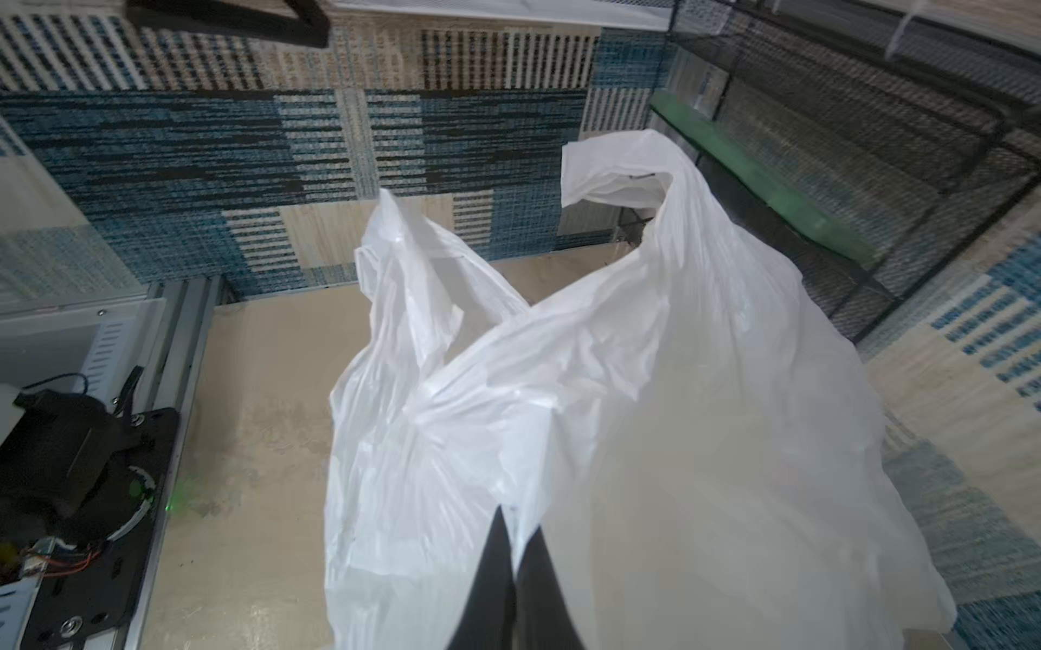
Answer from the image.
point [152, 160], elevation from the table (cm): 17.4
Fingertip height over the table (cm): 32.8
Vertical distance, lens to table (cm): 43.2
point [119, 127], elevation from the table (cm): 21.0
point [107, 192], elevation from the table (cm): 13.8
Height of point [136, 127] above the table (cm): 20.9
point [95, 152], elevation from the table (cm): 18.6
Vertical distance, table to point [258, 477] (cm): 0.0
